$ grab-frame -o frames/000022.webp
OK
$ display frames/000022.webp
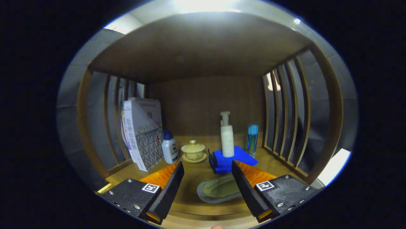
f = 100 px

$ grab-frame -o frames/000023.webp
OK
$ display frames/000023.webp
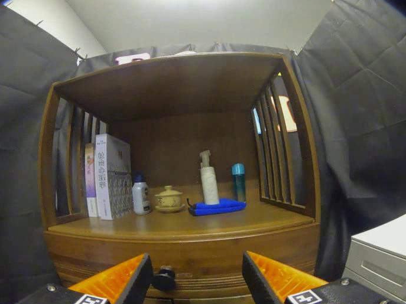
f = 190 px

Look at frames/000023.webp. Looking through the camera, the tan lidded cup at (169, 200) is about fifty-one centimetres away.
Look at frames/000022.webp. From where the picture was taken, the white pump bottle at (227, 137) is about thirty-four centimetres away.
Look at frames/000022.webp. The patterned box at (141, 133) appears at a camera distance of twenty-six centimetres.
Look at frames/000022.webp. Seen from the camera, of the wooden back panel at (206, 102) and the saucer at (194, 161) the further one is the wooden back panel.
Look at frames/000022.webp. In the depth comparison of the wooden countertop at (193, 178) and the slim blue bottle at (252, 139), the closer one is the wooden countertop.
